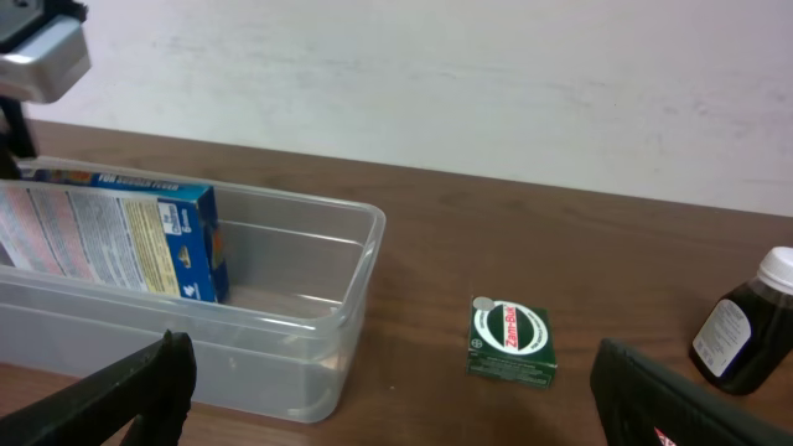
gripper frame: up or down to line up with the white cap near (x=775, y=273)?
down
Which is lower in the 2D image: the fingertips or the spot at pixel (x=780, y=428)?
The spot at pixel (x=780, y=428)
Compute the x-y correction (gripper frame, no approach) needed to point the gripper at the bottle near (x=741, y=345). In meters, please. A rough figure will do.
right 0.25, down 0.13
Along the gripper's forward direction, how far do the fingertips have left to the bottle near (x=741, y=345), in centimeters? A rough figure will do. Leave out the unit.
15
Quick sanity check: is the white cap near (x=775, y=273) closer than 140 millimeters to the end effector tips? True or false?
False
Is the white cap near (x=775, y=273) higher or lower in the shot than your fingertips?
Higher
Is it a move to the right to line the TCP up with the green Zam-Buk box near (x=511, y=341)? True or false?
True
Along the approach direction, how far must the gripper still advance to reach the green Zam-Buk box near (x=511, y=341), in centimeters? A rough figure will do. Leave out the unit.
16
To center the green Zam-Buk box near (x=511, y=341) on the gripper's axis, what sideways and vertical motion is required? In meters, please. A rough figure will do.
right 0.09, down 0.13
